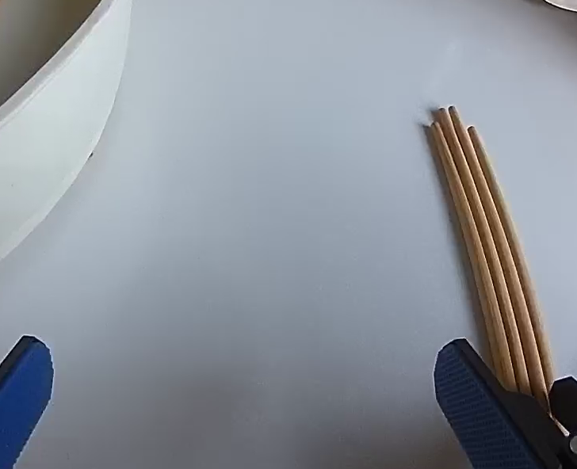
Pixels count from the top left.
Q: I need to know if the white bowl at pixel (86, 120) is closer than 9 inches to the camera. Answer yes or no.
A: Yes
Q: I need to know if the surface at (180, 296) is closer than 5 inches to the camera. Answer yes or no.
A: No
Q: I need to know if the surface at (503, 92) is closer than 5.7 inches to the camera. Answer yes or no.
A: No
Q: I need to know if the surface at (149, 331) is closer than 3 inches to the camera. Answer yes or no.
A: No
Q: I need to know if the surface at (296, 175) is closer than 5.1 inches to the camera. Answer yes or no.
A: No
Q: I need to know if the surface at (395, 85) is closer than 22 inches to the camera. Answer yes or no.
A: Yes
